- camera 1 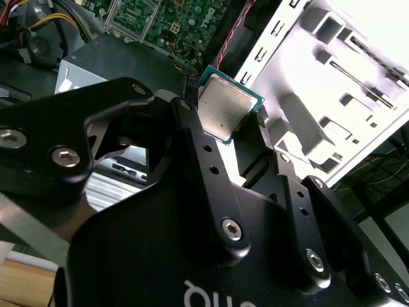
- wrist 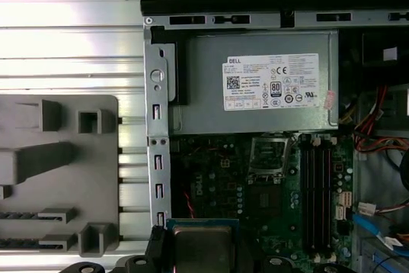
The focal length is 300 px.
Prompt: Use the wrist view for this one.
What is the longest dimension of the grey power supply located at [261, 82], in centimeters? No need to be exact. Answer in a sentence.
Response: The span of the grey power supply located at [261, 82] along its longest direction is 12 cm.

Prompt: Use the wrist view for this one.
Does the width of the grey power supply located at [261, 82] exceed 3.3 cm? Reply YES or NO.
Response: YES

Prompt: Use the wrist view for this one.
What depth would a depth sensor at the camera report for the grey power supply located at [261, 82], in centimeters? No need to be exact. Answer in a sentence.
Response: The grey power supply located at [261, 82] is at a depth of 24 cm.

